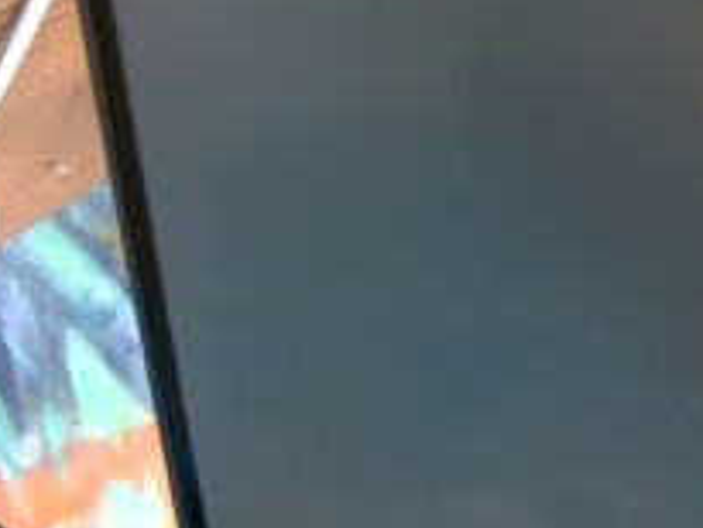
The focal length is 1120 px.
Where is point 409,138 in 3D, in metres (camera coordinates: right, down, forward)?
(0.004, -0.007, 0.068)

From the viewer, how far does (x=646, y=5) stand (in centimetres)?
6.1

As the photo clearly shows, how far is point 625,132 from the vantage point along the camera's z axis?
64 mm

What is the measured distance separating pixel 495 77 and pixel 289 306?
0.066ft

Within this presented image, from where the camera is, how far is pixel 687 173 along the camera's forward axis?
2.50 inches

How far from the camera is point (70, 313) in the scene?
1.17 metres

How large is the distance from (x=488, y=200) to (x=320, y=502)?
0.082 ft

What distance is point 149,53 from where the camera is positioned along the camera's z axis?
7.1 centimetres

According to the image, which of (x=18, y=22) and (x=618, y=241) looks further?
(x=18, y=22)

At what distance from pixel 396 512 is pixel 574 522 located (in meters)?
0.01

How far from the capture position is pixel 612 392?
2.73 inches

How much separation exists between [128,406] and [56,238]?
184mm

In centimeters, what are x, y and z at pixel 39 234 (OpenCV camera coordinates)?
(-27.4, -2.4, 113.0)

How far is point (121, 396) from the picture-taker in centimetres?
119.2

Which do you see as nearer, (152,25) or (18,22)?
(152,25)

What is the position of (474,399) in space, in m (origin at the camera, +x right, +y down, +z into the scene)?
(0.008, 0.009, 0.072)

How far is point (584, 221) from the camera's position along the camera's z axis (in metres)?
0.07

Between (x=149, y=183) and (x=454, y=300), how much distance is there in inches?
0.79

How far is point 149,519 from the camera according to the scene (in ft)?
4.06
